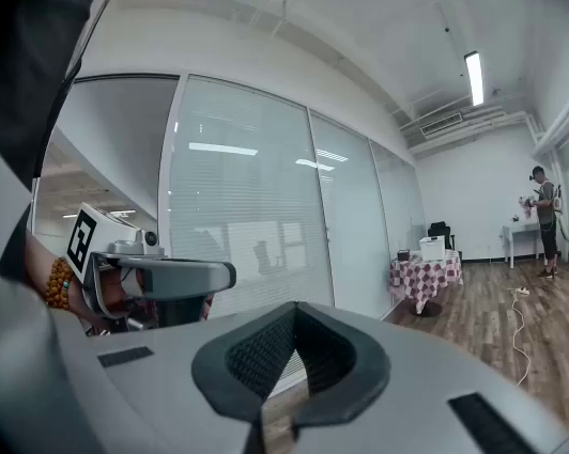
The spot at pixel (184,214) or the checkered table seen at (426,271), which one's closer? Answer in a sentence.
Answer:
Measured from the camera, the closer of the checkered table seen at (426,271) and the spot at pixel (184,214) is the spot at pixel (184,214).
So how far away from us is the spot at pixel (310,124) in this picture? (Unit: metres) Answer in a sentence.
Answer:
Looking through the camera, the spot at pixel (310,124) is about 1.40 meters away.
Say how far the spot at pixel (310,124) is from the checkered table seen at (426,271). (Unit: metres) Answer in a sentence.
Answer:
The spot at pixel (310,124) and the checkered table seen at (426,271) are 1.89 meters apart.
